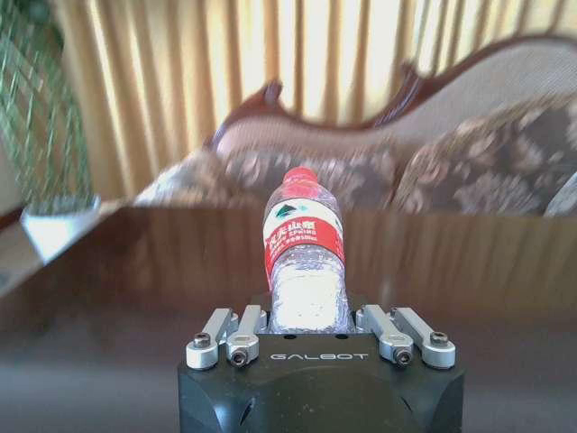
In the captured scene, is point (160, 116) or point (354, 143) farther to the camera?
point (160, 116)

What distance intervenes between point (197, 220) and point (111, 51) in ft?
6.653

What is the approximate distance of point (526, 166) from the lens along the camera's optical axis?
4.241ft

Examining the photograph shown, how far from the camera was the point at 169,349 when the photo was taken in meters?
0.267

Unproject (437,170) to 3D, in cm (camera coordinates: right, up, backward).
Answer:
(55.7, 19.2, -133.6)

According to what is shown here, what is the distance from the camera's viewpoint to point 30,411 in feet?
0.726

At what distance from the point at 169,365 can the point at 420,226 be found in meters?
0.330

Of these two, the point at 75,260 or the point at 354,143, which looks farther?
the point at 354,143

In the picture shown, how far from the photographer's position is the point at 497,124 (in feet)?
4.260

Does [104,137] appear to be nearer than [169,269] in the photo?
No

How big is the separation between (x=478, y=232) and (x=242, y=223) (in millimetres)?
291

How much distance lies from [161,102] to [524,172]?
6.251 ft

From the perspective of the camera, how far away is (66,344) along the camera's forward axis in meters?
0.271

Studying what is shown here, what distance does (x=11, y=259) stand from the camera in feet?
6.311

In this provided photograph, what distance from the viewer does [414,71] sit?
1.492 meters

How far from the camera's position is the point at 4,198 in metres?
2.274

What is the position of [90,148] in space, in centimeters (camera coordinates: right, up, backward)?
(-127.0, 46.1, -224.5)
